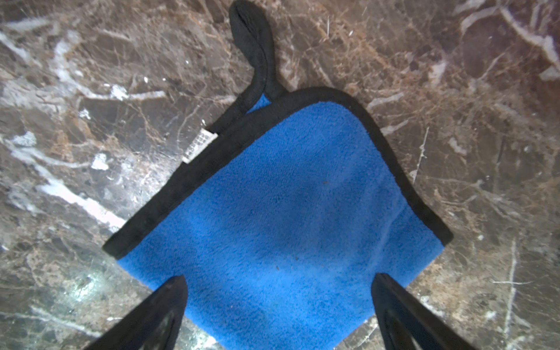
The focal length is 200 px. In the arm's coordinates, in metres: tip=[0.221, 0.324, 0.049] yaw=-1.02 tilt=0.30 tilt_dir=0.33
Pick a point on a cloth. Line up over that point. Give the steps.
Cloth: at (288, 212)
Where the gripper would land: (277, 256)
Offset right in the image ≈ 0.007 m
Offset up in the image ≈ 0.025 m
Image right, in the arm's axes = (cos(yaw), sin(yaw)) = (cos(-1.02), sin(-1.02)) = (0.523, -0.852)
Image up, in the arm's axes = (-sin(yaw), cos(yaw)) = (0.852, 0.523)
Move = offset right × image right + offset up × image up = 0.007 × (0.523, -0.852) + 0.025 × (0.852, 0.523) = (0.025, 0.007) m
New position = tip + move = (0.221, 0.324) + (0.025, 0.007) = (0.246, 0.331) m
Distance to move = √(0.025² + 0.007²) = 0.026 m
Lined up to begin with (within 0.02 m)? 0.026 ≥ 0.02, so no
